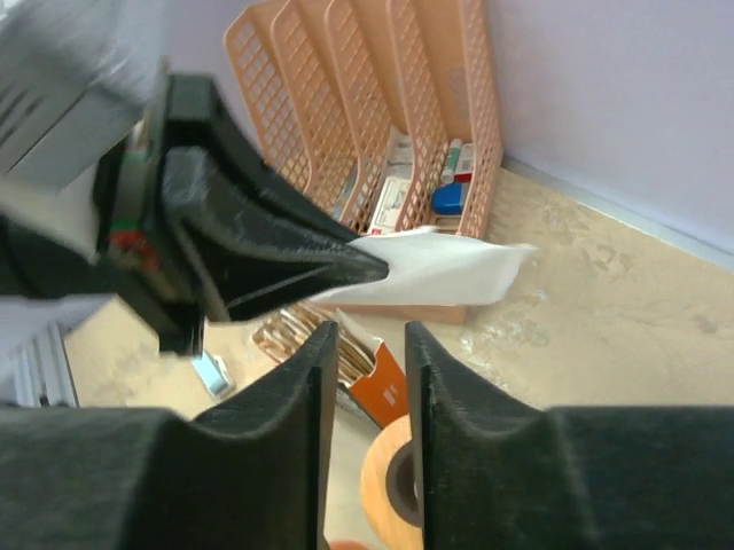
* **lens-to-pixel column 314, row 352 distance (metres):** 0.112
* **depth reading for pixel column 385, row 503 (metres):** 0.312
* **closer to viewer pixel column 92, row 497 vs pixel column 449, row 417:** pixel column 92, row 497
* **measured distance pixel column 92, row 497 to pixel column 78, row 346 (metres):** 0.883
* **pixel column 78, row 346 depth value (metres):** 0.761
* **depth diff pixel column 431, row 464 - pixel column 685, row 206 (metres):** -0.425
